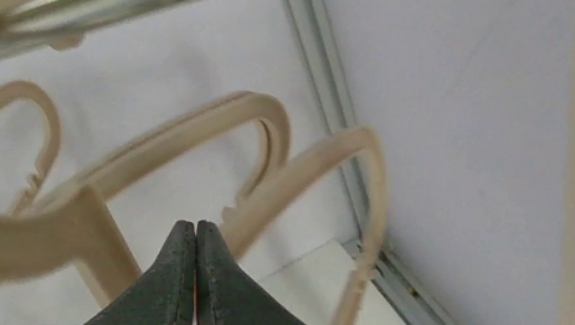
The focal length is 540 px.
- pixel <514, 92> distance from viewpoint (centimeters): 35.5
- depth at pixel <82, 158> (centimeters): 53.4
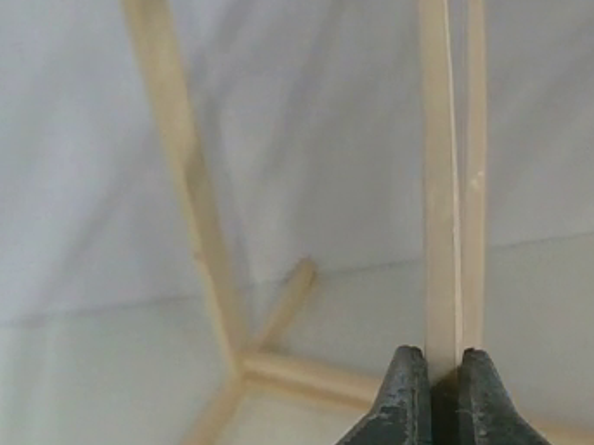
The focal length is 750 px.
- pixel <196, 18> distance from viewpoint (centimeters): 57.4
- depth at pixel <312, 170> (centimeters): 66.7
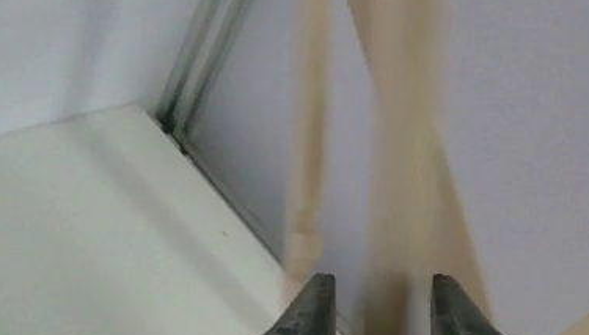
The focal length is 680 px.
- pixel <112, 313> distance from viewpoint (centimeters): 51.9
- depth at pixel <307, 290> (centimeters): 13.1
